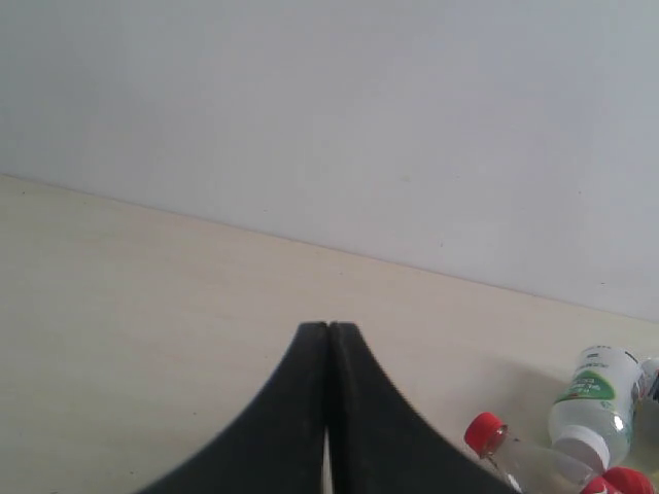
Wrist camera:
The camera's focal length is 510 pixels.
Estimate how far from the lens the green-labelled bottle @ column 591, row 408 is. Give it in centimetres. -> 42.0 cm
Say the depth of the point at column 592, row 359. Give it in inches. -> 19.9 in
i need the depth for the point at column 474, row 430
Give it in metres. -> 0.411 m
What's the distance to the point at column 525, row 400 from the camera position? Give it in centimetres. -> 50.5 cm
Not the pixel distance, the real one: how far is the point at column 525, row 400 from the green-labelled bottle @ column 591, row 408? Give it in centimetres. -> 9.1 cm
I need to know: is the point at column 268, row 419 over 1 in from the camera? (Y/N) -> Y
